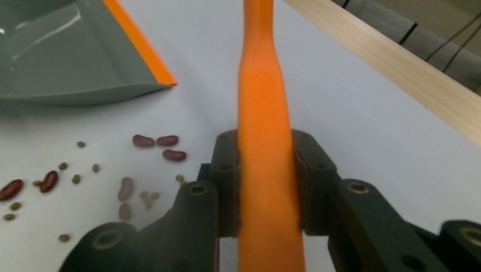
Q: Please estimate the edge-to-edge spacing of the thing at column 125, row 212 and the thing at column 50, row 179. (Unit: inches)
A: 2
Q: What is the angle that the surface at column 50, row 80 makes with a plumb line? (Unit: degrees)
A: 87
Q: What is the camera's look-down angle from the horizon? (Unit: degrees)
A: 56
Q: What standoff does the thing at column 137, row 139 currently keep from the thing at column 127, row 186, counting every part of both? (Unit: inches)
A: 1
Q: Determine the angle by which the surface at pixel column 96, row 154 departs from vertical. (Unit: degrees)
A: 90
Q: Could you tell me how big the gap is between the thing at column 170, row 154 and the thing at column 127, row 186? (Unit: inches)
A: 1
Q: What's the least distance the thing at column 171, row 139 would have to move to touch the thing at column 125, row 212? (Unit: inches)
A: 2
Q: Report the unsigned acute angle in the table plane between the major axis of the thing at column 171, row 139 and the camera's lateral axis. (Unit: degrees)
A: 2
